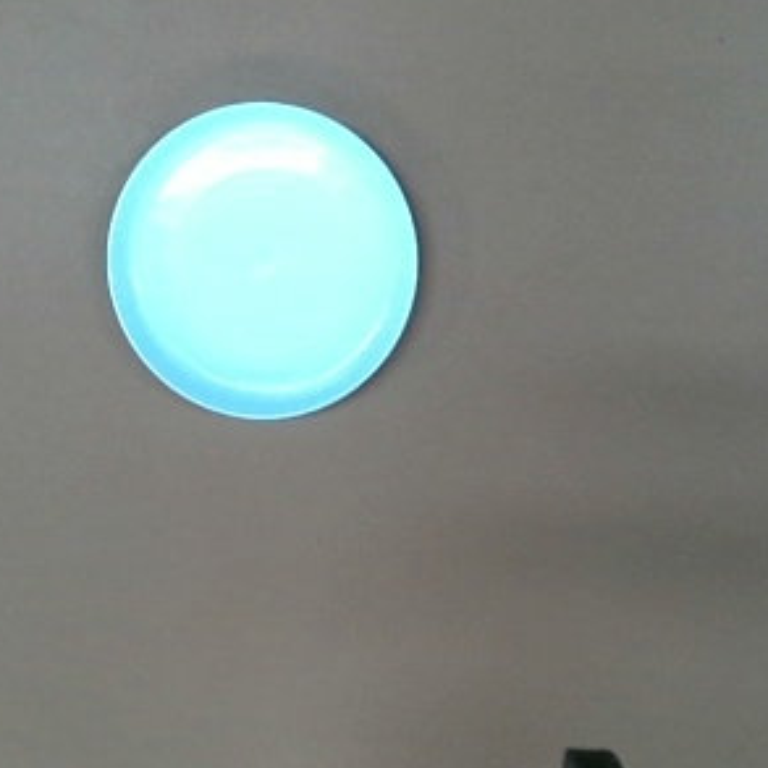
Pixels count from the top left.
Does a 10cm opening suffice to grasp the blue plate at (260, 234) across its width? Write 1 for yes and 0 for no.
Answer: 0
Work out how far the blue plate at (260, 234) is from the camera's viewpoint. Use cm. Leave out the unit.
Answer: 60.6
